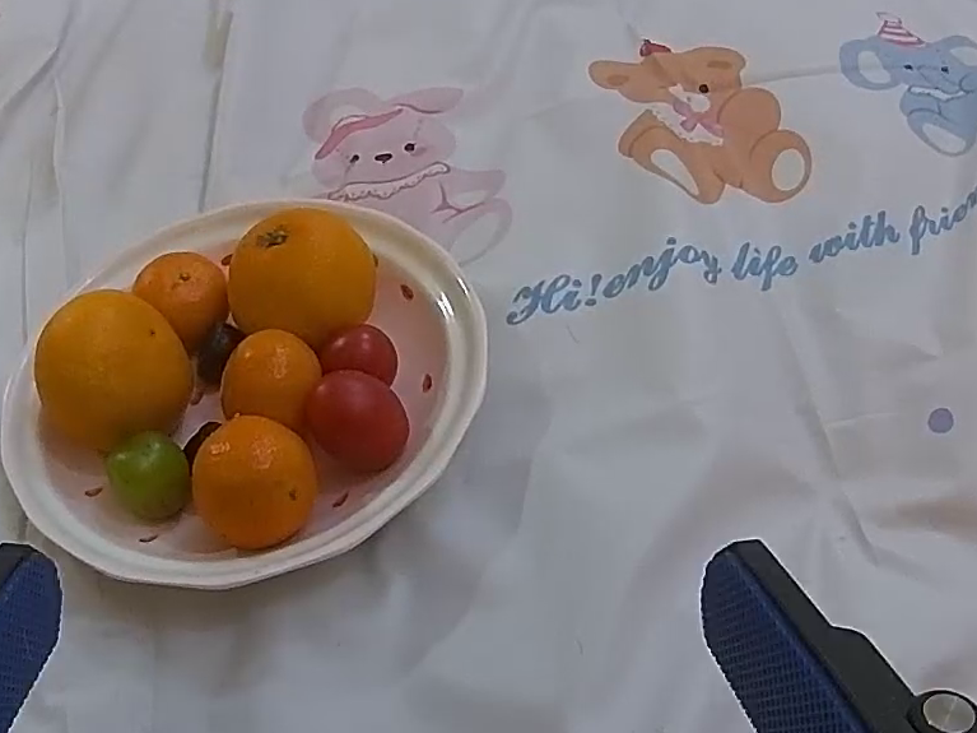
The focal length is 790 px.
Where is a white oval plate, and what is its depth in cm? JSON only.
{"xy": [455, 372], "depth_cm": 28.8}
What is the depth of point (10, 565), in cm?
9.9
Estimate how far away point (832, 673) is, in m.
0.071
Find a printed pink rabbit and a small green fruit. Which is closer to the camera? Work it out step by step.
Printed pink rabbit: at (399, 156), depth ≈ 39.4 cm
Small green fruit: at (148, 477), depth ≈ 26.9 cm
Compare the depths: 26.9 < 39.4
Closer to the camera: small green fruit
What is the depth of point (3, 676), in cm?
8.9
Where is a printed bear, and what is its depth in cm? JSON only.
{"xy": [706, 110], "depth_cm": 37.3}
